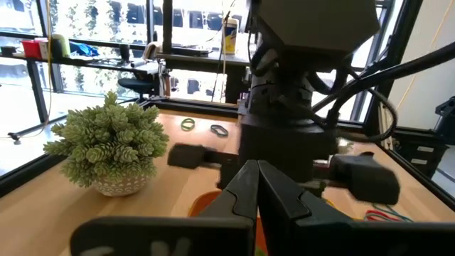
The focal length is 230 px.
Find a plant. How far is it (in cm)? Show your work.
Pixel: (112, 143)
Endpoints: (98, 106), (114, 181)
Size in the image = sqrt((114 - 98)^2 + (181 - 106)^2) = 77 px
Physical size ≈ 10.4 cm
Distance = focal length * physical size / size in the image = 230 * 10.4 / 77 = 31.1 cm
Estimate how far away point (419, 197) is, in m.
0.426
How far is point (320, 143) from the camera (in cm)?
16.5
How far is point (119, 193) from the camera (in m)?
0.335
